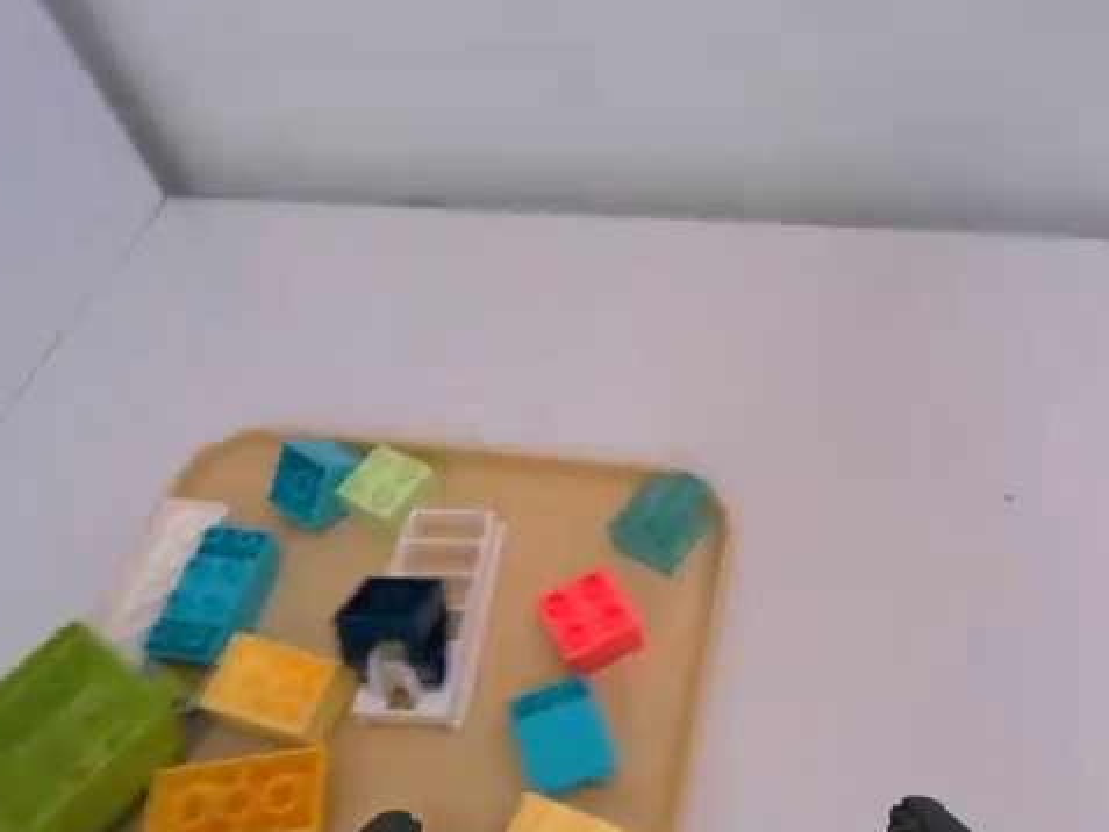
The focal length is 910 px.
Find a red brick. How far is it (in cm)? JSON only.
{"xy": [591, 621], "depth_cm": 35.9}
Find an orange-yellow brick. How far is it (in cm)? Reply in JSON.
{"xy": [233, 807], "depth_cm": 32.7}
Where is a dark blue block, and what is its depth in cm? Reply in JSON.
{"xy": [394, 624], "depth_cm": 33.1}
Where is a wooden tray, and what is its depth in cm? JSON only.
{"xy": [682, 737], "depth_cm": 34.5}
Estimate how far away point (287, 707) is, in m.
0.350
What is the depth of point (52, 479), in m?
0.461
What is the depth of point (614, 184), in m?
0.547
